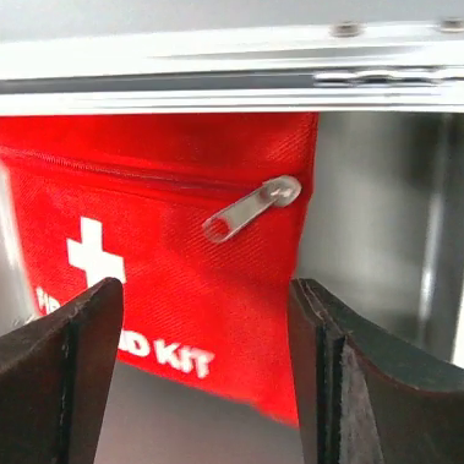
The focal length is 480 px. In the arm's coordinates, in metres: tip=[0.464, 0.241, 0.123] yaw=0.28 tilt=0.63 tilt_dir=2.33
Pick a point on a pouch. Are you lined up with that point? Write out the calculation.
Pouch: at (169, 252)
Spot straight below the gripper: (232, 253)
Gap right in the image: about -0.026 m
Gap up in the image: about -0.004 m
Image right, in the arm's axes = (cos(yaw), sin(yaw)) = (cos(0.28), sin(0.28)) = (0.961, 0.276)
Image up, in the arm's axes = (-sin(yaw), cos(yaw)) = (-0.276, 0.961)
Move = gap right * image right + gap up * image up = -0.026 * (0.961, 0.276) + (-0.004) * (-0.276, 0.961) = (-0.024, -0.011) m
Target = tip + move = (0.464, 0.241) + (-0.024, -0.011) = (0.440, 0.230) m
Length of the move = sqrt((-0.024)^2 + (-0.011)^2) = 0.026 m
Lined up (within 0.02 m)? 0.026 >= 0.02, so no
